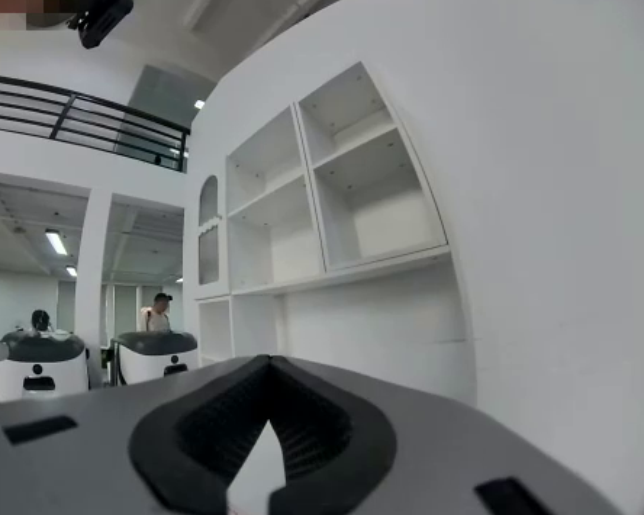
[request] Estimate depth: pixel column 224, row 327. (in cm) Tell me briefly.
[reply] Looking through the camera, pixel column 224, row 327 is about 95.7 cm away.
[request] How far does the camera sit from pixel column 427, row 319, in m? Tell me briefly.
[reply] From the lens, pixel column 427, row 319 is about 0.656 m away.
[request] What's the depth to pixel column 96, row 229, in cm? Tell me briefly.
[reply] Pixel column 96, row 229 has a depth from the camera of 124.8 cm.
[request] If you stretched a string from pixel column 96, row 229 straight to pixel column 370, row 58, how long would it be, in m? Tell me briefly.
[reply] The straight-line distance between pixel column 96, row 229 and pixel column 370, row 58 is 2.305 m.
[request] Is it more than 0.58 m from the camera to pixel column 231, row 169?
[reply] yes
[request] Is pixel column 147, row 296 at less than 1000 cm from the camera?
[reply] yes
